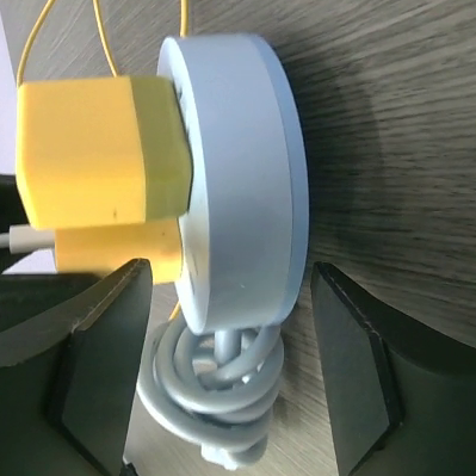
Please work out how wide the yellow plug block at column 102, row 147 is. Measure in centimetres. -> 4.4
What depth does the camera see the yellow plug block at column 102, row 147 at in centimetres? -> 12.2
